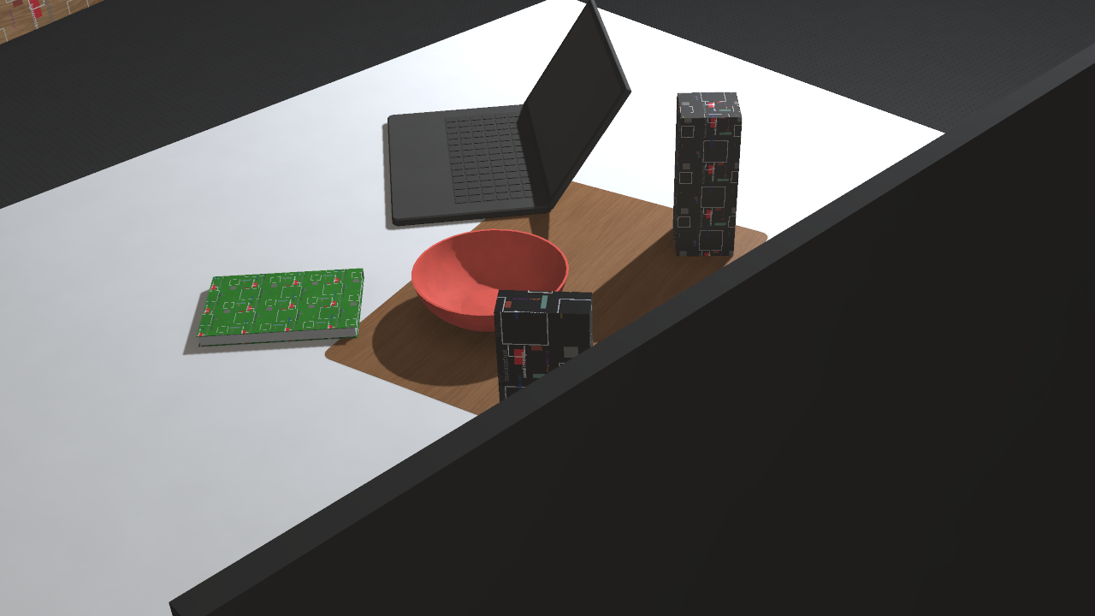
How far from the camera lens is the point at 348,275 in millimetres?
1590

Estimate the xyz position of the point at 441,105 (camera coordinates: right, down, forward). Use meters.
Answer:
(-0.167, -0.320, 2.014)

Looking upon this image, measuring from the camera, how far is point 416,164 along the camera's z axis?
183.0 cm

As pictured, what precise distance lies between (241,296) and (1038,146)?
936 mm

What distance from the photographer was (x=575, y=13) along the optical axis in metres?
2.31

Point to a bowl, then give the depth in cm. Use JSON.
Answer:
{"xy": [484, 271], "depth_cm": 159.2}

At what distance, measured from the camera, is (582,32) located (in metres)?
1.87

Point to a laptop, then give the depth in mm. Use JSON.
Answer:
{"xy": [509, 139], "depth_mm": 1883}

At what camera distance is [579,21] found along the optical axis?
6.225 feet

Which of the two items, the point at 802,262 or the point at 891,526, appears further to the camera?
the point at 891,526

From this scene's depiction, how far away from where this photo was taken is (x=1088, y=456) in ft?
5.09

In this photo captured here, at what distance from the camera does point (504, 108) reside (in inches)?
77.64

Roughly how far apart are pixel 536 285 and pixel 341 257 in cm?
27.3

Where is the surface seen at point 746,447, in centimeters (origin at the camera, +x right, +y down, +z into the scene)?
(14.3, 10.1, 91.6)

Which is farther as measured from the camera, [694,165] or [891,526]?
[694,165]

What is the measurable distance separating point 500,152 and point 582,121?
0.17 m

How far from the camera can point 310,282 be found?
1.58 m

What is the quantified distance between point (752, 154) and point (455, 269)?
20.58 inches

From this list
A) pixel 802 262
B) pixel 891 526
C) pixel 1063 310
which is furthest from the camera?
pixel 1063 310
